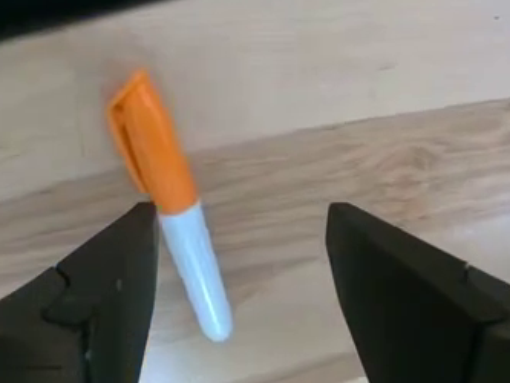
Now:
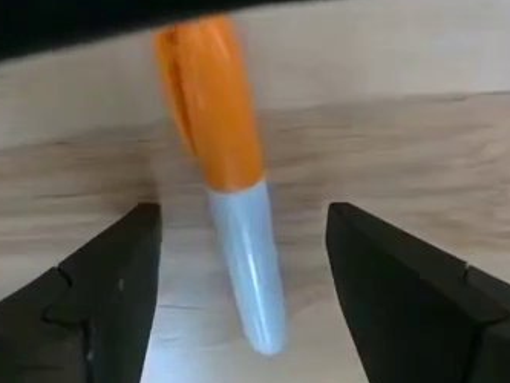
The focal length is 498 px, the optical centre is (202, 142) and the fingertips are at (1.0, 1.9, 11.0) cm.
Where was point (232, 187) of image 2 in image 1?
[175, 210]
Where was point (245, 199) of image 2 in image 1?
[186, 219]
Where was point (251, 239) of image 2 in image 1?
[195, 250]
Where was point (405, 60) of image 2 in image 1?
[289, 105]
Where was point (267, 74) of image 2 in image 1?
[189, 125]
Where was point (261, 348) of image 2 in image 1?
[213, 337]
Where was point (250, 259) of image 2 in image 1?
[196, 266]
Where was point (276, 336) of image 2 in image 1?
[224, 326]
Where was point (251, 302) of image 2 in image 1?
[202, 300]
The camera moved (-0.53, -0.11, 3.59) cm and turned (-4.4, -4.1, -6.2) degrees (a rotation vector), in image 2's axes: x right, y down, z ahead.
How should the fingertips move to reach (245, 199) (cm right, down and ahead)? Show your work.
Match in image 1: (186, 219)
Lens distortion: small
Without the rotation = (186, 219) rotated by (4.4, 4.1, 6.2) degrees = (215, 180)
Shift in x = 215 - 245 = -30 px
Pixels from centre = 215 - 202 = 13 px
Depth = (focal length * move right - pixels from centre * move ahead) / shift = (498 * (-0.53) - 13 * 3.59) / (-30) = (-263.94 - 46.67) / (-30) = -310.61 / (-30) = 10.4 cm
Right of the camera = (x - centre x) * depth / focal length = (245 - 202) * 10.4 / 498 = 0.9 cm
Down from the camera = (y - centre y) * depth / focal length = (199 - 142) * 10.4 / 498 = 1.2 cm
From the fingertips = (right, down, depth) - fingertips = (0.9, 1.2, 10.4) - (1.0, 1.9, 11.0) = (-0.1, -0.7, -0.6) cm
Would closing now pinch that exact spot? yes
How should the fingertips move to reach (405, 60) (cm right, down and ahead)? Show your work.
Match in image 1: (289, 105)
Lens distortion: small
Without the rotation = (289, 105) rotated by (4.4, 4.1, 6.2) degrees = (333, 77)
Shift in x = 333 - 405 = -72 px
Pixels from centre = 333 - 202 = 131 px
Depth = (focal length * move right - pixels from centre * move ahead) / shift = (498 * (-0.53) - 131 * 3.59) / (-72) = (-263.94 - 470.29) / (-72) = -734.23 / (-72) = 10.2 cm
Right of the camera = (x - centre x) * depth / focal length = (405 - 202) * 10.2 / 498 = 4.2 cm
Down from the camera = (y - centre y) * depth / focal length = (60 - 142) * 10.2 / 498 = -1.7 cm
From the fingertips = (right, down, depth) - fingertips = (4.2, -1.7, 10.2) - (1.0, 1.9, 11.0) = (3.2, -3.6, -0.8) cm
Would closing now pinch that exact spot? no
